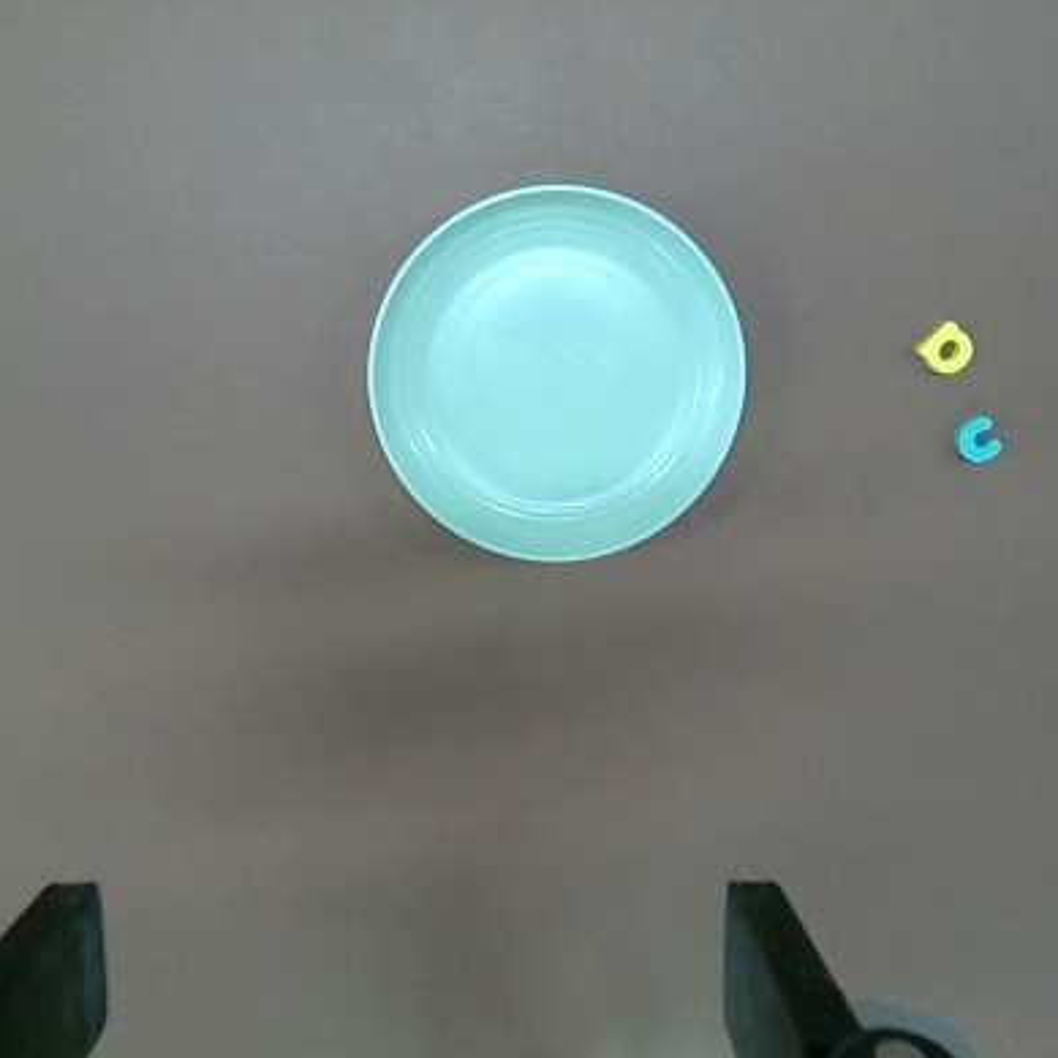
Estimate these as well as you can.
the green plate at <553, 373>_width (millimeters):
197
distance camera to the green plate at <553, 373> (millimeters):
571
